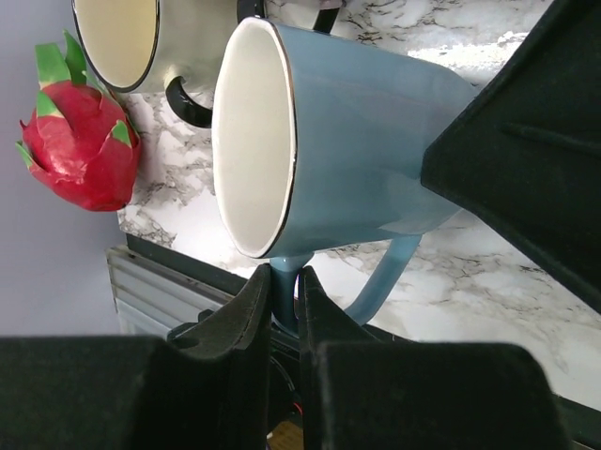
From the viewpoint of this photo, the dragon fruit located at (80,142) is 30.6 cm away.
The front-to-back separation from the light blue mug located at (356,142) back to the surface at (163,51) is 8.3 cm.
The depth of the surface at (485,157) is 9.2 cm.
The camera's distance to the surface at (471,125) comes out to 9.5 cm.
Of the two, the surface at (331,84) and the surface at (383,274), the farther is the surface at (383,274).
